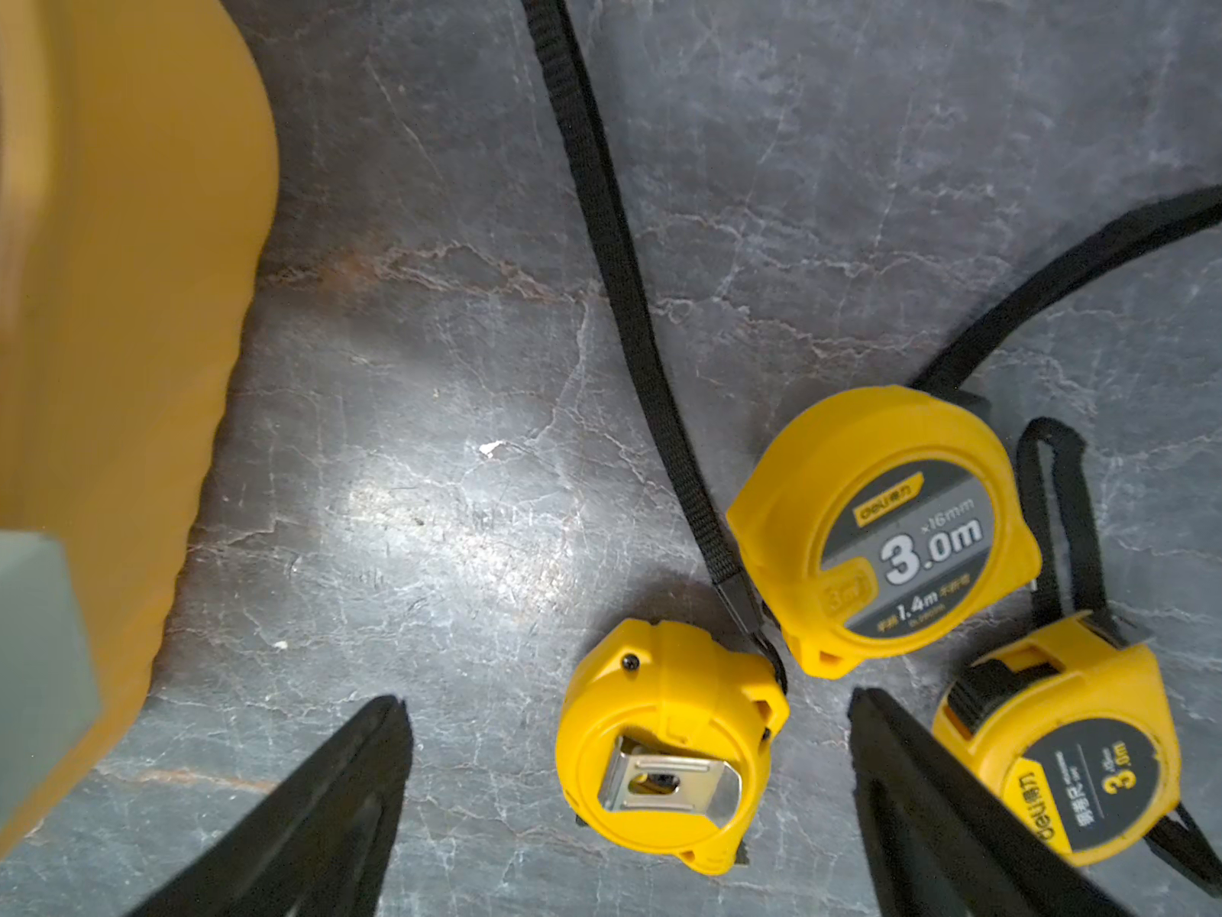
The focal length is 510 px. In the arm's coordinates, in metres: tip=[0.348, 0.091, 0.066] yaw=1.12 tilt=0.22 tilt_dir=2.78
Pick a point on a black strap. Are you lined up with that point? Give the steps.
Black strap: pixel (566, 78)
Spot straight below the gripper: (631, 577)
Gap right in the picture ≈ -0.015 m
Gap up in the picture ≈ 0.119 m
Picture right, in the arm's axes = (cos(yaw), sin(yaw)) = (cos(1.12), sin(1.12)) = (0.436, 0.900)
Picture up, in the arm's axes = (-sin(yaw), cos(yaw)) = (-0.900, 0.436)
Move = gap right × picture right + gap up × picture up = -0.015 × (0.436, 0.900) + 0.119 × (-0.900, 0.436) = (-0.114, 0.038) m
Target = tip + move = (0.348, 0.091) + (-0.114, 0.038) = (0.234, 0.129) m
Distance to move = √((-0.114)² + 0.038²) = 0.120 m
Lined up (within 0.02 m)? 0.120 ≥ 0.02, so no
